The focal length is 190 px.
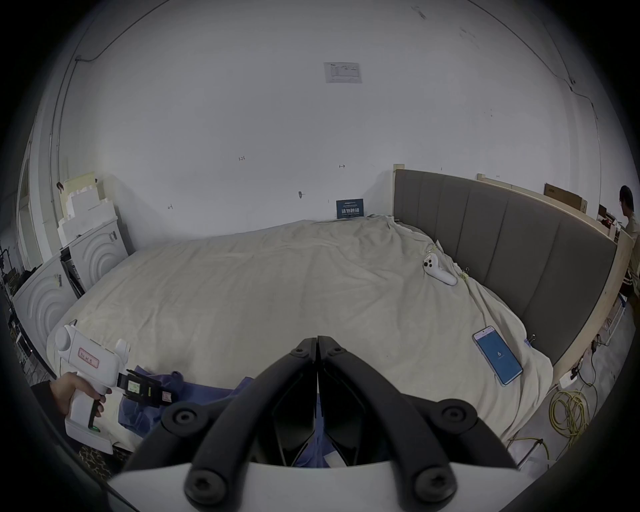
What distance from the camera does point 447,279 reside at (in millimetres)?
481

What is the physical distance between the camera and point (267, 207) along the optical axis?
1.152 m

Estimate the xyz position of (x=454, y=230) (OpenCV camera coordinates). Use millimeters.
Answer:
(463, -89, 545)

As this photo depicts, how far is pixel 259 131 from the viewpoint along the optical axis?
3.077 ft

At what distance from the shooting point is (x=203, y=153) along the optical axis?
949 mm

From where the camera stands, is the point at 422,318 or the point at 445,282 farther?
the point at 445,282

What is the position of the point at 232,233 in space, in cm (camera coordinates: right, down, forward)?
(-60.4, -16.0, 120.2)

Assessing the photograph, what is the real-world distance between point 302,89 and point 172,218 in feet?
4.104

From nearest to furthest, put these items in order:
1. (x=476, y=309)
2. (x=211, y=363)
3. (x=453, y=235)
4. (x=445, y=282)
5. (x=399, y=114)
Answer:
(x=211, y=363), (x=476, y=309), (x=445, y=282), (x=453, y=235), (x=399, y=114)

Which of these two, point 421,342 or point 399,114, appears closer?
point 421,342

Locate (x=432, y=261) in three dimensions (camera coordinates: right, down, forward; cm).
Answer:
(35.1, 1.7, 52.6)

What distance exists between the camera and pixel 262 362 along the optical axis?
0.346 m

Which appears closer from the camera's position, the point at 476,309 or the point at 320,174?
the point at 476,309

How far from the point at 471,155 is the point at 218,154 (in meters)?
1.823

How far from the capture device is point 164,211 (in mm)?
1079

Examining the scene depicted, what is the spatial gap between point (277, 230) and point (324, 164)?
1.605ft

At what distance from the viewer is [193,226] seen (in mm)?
1155

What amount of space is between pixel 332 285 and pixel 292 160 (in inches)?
33.40

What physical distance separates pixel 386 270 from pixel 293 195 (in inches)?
31.22

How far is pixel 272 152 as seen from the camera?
1005 mm

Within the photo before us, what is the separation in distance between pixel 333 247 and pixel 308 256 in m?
0.110

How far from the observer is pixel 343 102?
34.99 inches

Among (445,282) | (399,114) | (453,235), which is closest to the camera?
(445,282)
